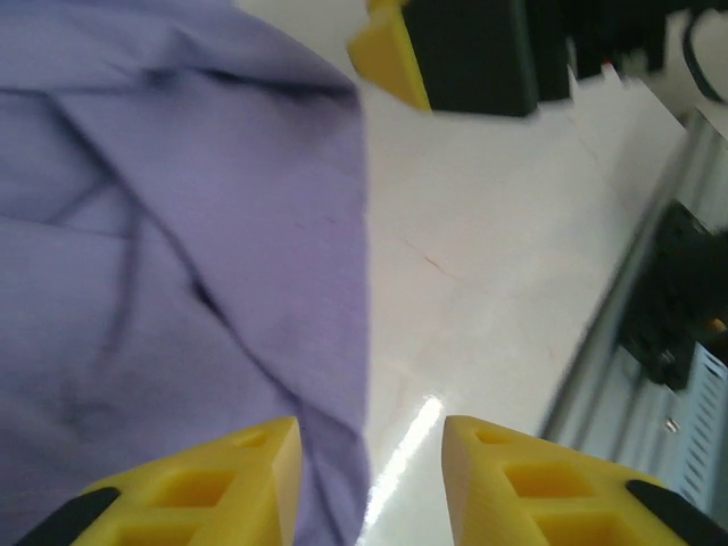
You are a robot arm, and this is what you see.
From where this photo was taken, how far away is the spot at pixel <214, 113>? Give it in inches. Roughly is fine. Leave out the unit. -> 9
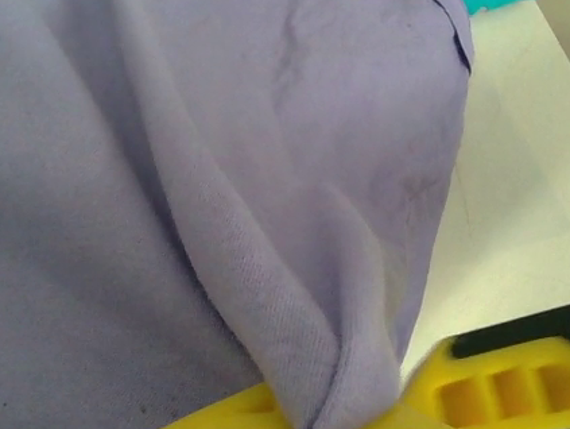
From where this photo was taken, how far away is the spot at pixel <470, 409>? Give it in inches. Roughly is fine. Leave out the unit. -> 5
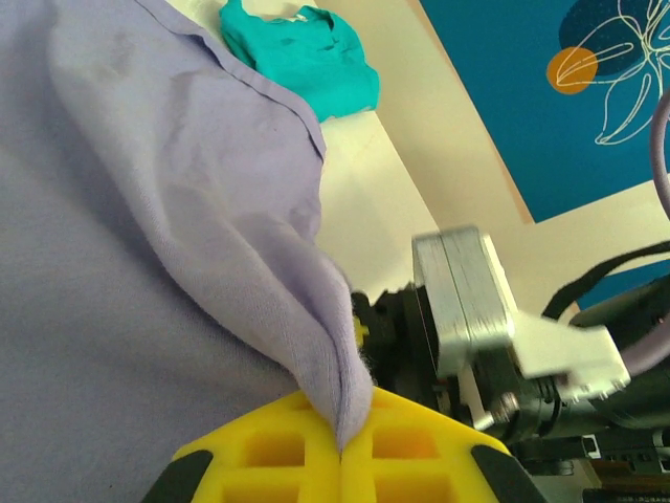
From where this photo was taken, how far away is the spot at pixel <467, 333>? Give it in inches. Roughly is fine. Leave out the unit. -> 5
